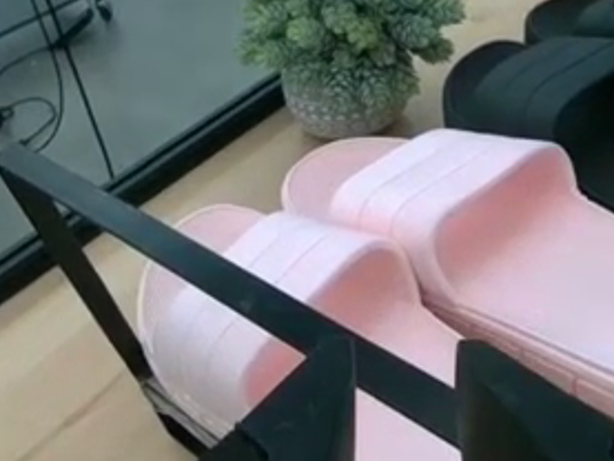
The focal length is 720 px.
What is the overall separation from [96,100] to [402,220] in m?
2.330

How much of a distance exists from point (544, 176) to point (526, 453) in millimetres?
273

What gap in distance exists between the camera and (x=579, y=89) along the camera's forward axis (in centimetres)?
34.8

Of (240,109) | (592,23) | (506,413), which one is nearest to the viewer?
(506,413)

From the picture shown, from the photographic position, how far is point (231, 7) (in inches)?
111.90

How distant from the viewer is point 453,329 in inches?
12.03

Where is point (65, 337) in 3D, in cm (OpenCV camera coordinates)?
(-14.3, 6.4, 43.3)

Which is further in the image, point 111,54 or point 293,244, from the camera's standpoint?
point 111,54

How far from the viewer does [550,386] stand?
0.086m

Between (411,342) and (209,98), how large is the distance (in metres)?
2.141

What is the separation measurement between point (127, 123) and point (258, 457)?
7.744ft

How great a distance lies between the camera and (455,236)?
304 mm

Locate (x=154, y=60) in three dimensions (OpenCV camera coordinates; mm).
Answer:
(-542, -605, 2619)

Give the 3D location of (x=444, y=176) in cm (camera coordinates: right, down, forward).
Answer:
(6.2, -2.4, 32.0)

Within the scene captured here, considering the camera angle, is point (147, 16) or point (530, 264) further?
point (147, 16)

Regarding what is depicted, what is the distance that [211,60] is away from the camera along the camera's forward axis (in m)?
2.541

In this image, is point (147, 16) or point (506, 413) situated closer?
point (506, 413)

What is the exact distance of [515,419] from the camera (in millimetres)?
78

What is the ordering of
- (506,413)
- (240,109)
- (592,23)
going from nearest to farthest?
1. (506,413)
2. (592,23)
3. (240,109)

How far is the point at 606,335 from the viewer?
0.273m

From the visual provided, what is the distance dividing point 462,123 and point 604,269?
0.128 m

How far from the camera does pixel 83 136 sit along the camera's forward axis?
232.0 centimetres

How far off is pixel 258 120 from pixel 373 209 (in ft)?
0.878
